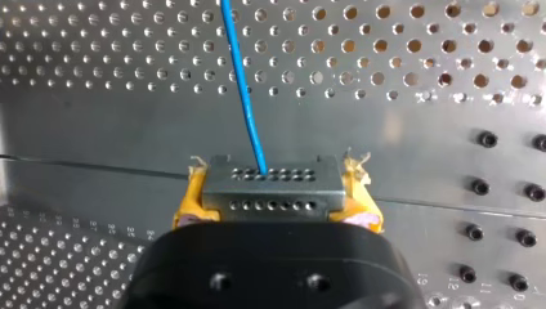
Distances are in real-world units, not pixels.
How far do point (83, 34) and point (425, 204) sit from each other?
11.62 inches

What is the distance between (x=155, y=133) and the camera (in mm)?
316

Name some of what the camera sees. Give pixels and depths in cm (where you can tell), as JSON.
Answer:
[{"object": "blue cable", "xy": [244, 86]}, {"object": "perforated table", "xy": [388, 58], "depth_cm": 24.9}, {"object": "grey connector", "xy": [271, 184], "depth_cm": 12.1}]

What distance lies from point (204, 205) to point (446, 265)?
206 millimetres

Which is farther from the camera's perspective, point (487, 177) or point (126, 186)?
point (126, 186)

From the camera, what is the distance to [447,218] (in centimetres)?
25.7

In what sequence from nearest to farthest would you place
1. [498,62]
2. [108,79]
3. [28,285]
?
1. [498,62]
2. [108,79]
3. [28,285]

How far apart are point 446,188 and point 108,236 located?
0.934 feet

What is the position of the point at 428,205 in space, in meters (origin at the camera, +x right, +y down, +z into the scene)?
(0.103, 0.027, 0.260)

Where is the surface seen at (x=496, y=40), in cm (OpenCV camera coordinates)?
(13.0, -7.3, 22.8)

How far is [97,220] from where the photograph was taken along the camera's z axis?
354mm

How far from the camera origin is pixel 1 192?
1.257ft

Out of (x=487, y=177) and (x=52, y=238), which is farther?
(x=52, y=238)

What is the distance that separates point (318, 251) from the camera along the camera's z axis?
0.082 metres

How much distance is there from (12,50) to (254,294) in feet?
1.231

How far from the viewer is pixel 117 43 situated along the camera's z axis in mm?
310

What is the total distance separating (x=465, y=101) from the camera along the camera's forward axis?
0.240m

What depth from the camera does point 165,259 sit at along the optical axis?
0.264 feet
